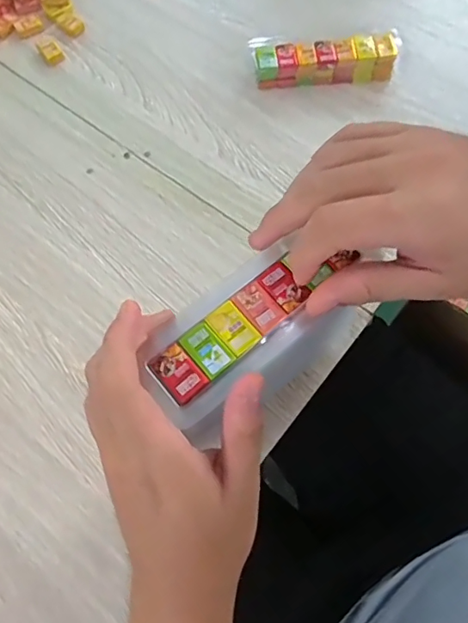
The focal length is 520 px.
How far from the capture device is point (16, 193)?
17.29 inches

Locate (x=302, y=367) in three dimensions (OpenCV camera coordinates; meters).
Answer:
(0.048, 0.040, 0.374)

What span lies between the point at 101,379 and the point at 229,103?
33.6 centimetres

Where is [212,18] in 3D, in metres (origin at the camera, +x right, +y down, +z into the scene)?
(-0.023, -0.300, 0.526)

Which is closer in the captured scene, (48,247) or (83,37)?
(48,247)

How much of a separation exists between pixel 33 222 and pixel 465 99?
1.303 feet

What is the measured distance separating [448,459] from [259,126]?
15.18 inches

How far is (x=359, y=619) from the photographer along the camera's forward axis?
17.45 inches

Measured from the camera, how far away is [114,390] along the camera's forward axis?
0.229 meters

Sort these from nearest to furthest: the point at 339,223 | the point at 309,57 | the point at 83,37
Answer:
the point at 339,223
the point at 309,57
the point at 83,37

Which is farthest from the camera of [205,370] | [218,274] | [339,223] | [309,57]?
[309,57]

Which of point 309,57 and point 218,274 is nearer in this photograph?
point 218,274

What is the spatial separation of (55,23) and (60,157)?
16.8cm

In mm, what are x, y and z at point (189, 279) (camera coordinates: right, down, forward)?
(-35, -25, 405)

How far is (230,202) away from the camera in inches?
17.04

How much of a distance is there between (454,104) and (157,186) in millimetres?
275

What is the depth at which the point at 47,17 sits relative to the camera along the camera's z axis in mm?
513

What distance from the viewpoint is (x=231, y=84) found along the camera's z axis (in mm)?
484

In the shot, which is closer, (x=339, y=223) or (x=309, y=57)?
(x=339, y=223)

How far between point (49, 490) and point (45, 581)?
0.181 feet

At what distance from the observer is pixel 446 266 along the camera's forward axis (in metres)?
0.230

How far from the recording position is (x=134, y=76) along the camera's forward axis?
488 mm

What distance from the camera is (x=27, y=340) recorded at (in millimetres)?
390
